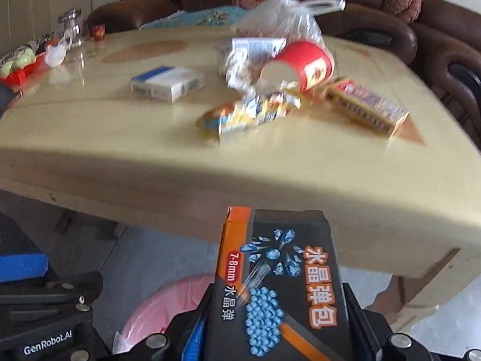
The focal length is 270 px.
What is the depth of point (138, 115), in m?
0.249
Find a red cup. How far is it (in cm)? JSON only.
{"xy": [304, 64], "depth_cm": 26.4}
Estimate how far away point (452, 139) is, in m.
0.307
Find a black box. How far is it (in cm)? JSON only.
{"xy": [277, 317], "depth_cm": 9.0}
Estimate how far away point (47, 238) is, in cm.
64.1
